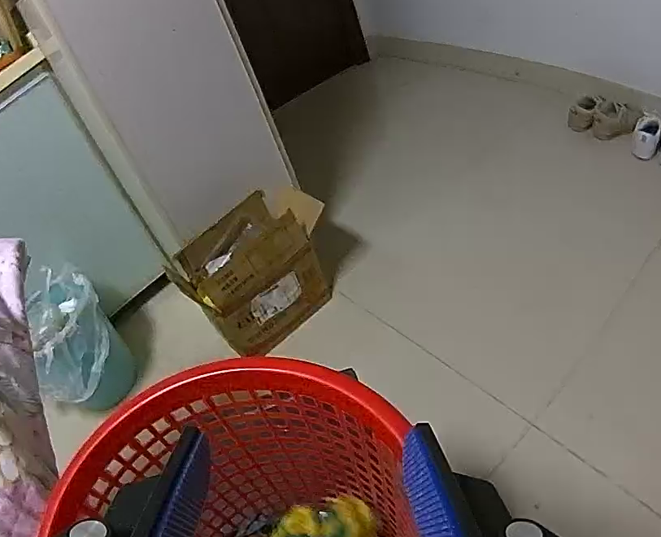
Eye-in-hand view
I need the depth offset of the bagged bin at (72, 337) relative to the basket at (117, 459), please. about 0.742 m
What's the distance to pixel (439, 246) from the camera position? about 1.225 m
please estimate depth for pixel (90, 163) about 1.104 m
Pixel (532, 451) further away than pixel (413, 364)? no
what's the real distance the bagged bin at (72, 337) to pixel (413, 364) about 0.734 m
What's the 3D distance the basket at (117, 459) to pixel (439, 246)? about 1.071 m
